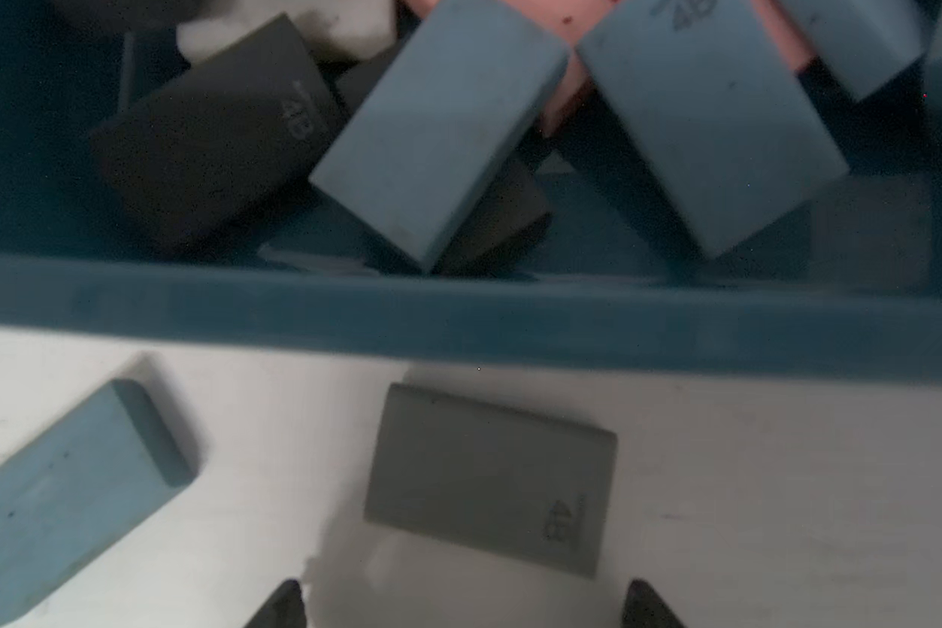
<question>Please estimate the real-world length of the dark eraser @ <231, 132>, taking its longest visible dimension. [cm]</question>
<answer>4.4 cm</answer>
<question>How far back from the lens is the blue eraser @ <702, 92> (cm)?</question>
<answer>8.3 cm</answer>
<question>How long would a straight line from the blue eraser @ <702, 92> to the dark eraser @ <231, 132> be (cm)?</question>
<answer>8.4 cm</answer>
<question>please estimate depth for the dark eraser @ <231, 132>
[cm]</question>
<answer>9.5 cm</answer>
